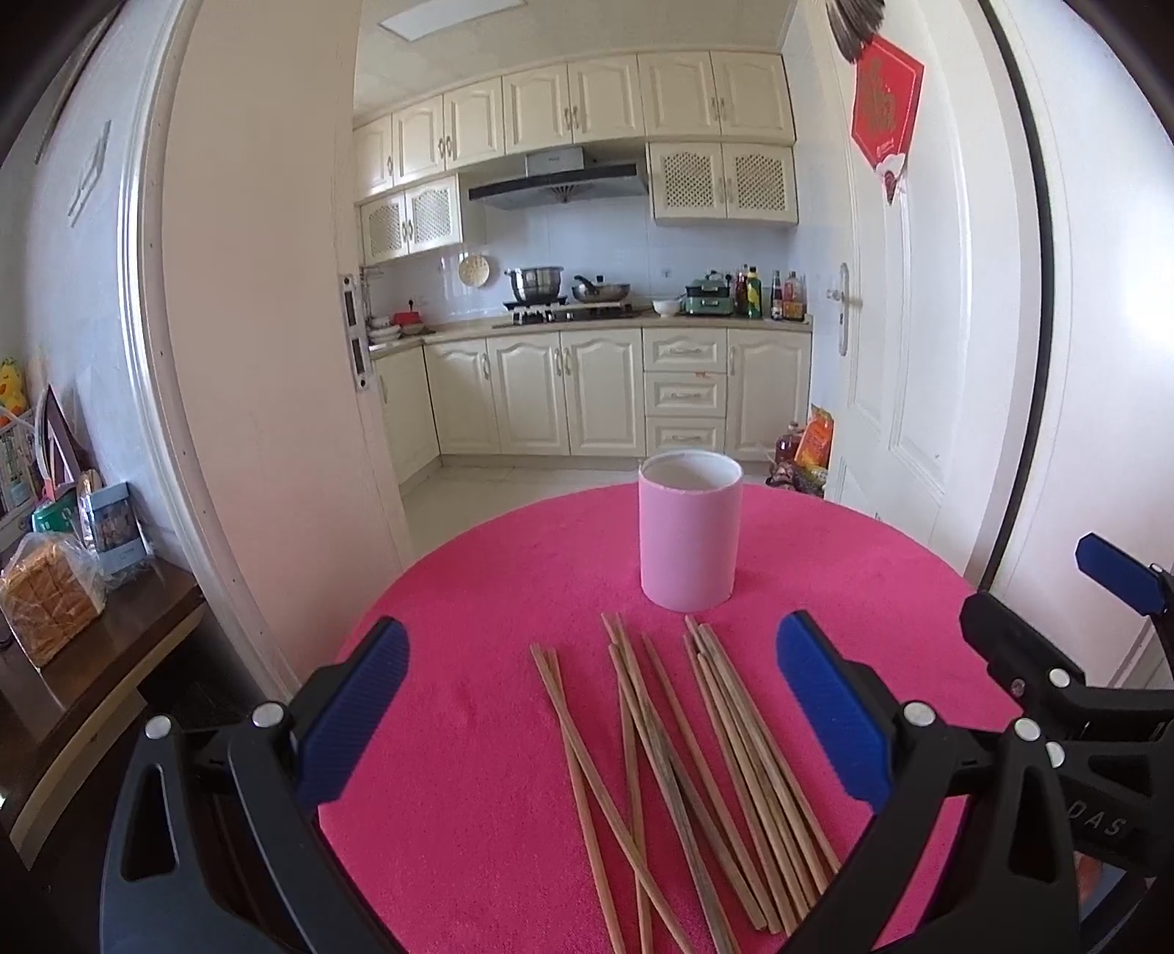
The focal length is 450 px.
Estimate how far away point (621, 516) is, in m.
0.496
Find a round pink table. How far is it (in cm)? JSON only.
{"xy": [469, 734], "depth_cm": 24.9}
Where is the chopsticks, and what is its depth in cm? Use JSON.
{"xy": [693, 751], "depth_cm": 22.7}
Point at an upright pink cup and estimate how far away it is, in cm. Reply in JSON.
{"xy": [687, 528], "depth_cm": 31.4}
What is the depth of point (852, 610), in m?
0.320
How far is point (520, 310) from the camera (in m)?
2.283
